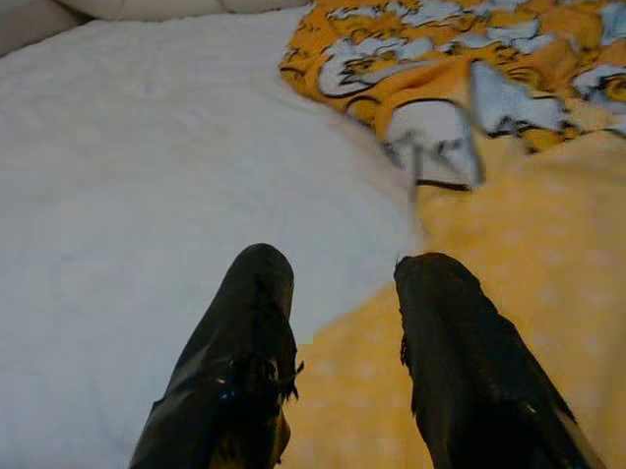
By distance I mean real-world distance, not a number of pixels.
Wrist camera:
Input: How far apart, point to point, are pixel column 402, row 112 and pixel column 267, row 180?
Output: 16.1 cm
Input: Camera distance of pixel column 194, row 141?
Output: 53.4 cm
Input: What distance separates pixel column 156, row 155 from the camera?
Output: 51.3 cm
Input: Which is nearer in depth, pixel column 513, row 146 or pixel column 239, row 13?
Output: pixel column 513, row 146
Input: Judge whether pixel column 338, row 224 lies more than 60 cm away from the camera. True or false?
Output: false
